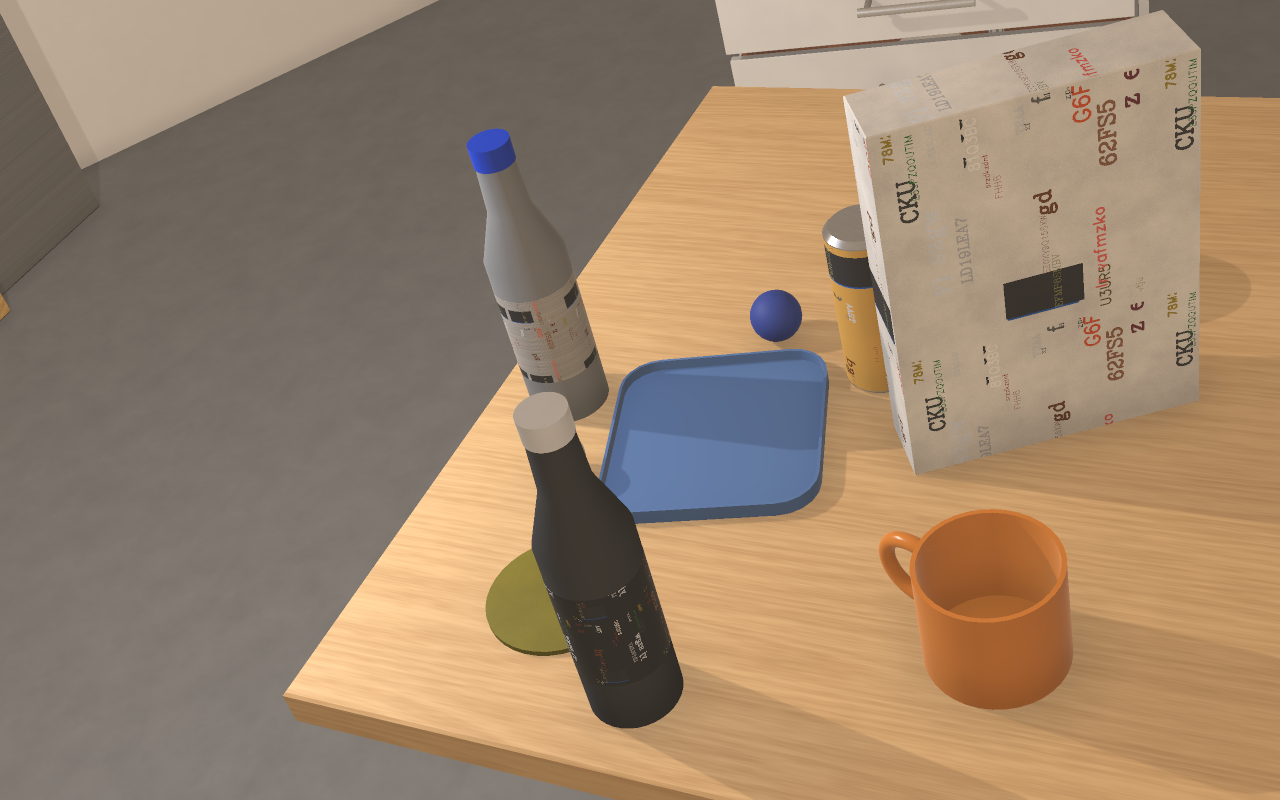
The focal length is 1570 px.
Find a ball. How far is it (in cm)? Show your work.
Location: (776, 315)
Edges: (750, 316), (801, 316)
Apparent size = 801 - 750 = 51 px
True size ≈ 3.8 cm
Distance = focal length · true size / apparent size = 1570 · 3.8 / 51 = 117.0 cm
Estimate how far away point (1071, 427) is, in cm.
105.2
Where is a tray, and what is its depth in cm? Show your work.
Location: (719, 436)
Edges: (607, 442), (825, 429)
Apparent size = √((825 - 607)² + (442 - 429)²) = 218 px
True size ≈ 16.0 cm
Distance = focal length · true size / apparent size = 1570 · 16.0 / 218 = 115.2 cm
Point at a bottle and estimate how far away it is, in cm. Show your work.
Location: (596, 574)
Edges: (542, 576), (640, 543)
Apparent size = √((640 - 542)² + (576 - 543)²) = 103 px
True size ≈ 5.8 cm
Distance = focal length · true size / apparent size = 1570 · 5.8 / 103 = 88.4 cm
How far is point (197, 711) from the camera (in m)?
1.977
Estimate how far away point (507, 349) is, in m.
2.423
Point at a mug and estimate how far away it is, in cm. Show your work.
Location: (988, 584)
Edges: (962, 514), (1012, 707)
Apparent size = √((1012 - 962)² + (707 - 514)²) = 199 px
True size ≈ 11.4 cm
Distance = focal length · true size / apparent size = 1570 · 11.4 / 199 = 89.9 cm
